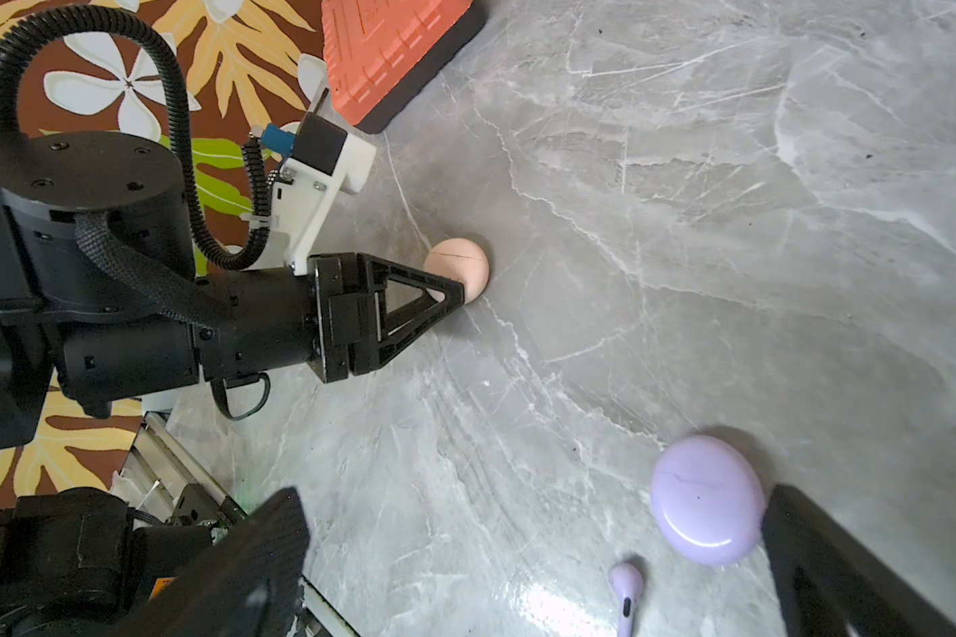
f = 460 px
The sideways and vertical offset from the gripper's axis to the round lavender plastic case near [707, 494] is 3.1 inches to the right and 3.5 inches down.
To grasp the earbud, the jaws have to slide right.
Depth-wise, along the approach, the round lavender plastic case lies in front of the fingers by 2.9 inches.
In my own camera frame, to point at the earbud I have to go down.
